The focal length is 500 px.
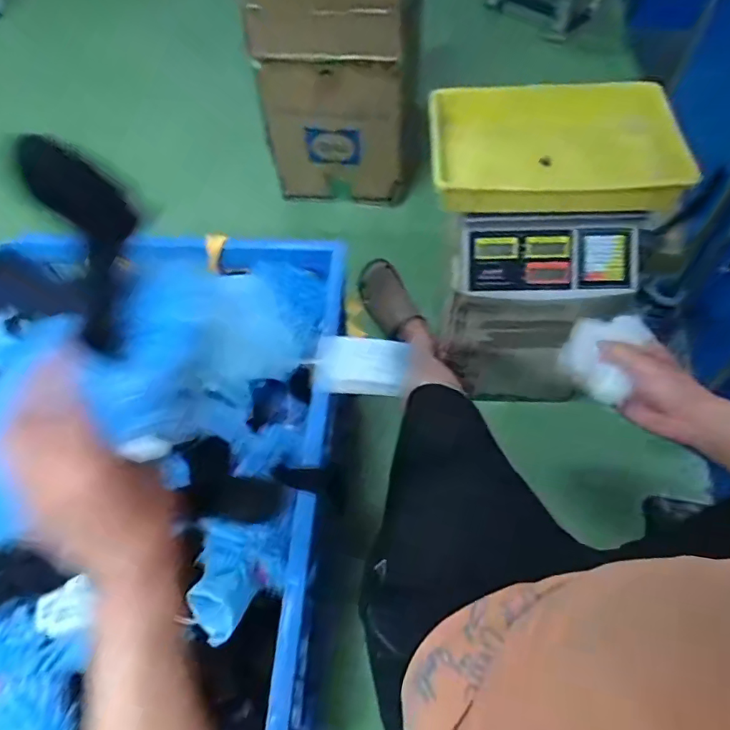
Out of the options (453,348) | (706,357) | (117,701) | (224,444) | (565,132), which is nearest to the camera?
(117,701)

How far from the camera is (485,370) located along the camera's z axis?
3.378ft

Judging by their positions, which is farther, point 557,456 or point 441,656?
point 557,456

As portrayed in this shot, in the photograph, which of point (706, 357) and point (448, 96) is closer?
point (448, 96)

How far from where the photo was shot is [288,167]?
142.3 centimetres

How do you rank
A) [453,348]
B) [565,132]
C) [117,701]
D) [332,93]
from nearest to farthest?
[117,701]
[565,132]
[453,348]
[332,93]

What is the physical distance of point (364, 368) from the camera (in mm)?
402

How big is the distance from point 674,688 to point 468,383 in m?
0.887

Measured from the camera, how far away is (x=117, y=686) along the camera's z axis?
289 mm

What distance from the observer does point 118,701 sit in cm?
28.6

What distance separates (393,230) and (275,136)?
1.625ft

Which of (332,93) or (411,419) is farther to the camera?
(332,93)

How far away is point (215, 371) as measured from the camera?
28.32 inches

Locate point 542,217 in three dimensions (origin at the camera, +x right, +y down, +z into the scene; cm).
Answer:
(26.9, -22.2, 75.2)

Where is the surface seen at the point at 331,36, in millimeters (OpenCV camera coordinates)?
(-70, -693, 1049)

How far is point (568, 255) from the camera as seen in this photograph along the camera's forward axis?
77.7 cm

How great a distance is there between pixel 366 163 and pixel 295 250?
27.82 inches

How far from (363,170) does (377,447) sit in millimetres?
973

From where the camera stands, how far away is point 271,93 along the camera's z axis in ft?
4.165

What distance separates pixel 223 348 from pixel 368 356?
1.272 feet

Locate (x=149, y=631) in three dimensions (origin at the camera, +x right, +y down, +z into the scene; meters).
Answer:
(-0.133, 0.165, 0.307)

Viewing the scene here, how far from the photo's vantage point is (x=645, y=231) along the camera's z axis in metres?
1.271

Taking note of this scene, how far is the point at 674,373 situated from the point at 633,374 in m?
0.037
